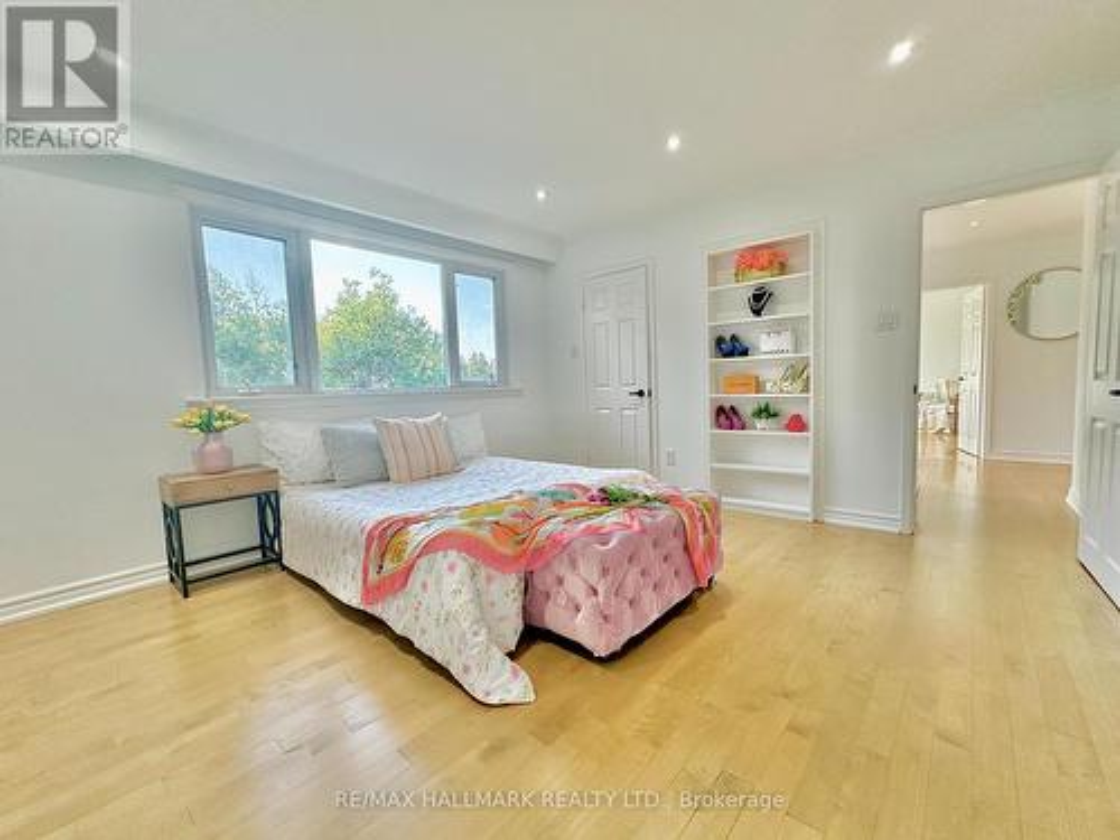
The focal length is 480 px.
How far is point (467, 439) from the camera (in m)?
3.69
